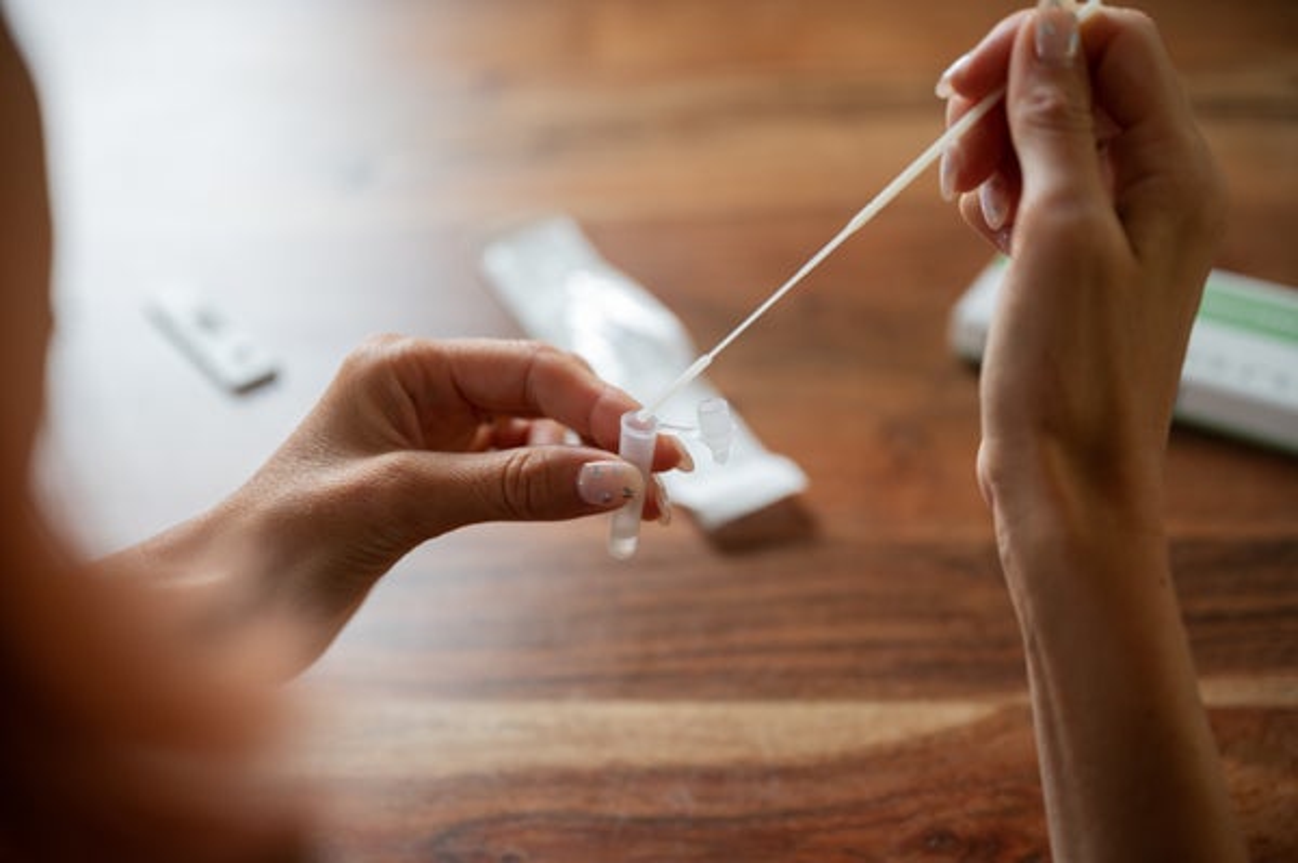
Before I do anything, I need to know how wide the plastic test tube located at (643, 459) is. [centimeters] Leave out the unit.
1.4
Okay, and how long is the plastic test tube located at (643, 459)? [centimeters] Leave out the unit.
4.7
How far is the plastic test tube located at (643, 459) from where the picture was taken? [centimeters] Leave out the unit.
61.4
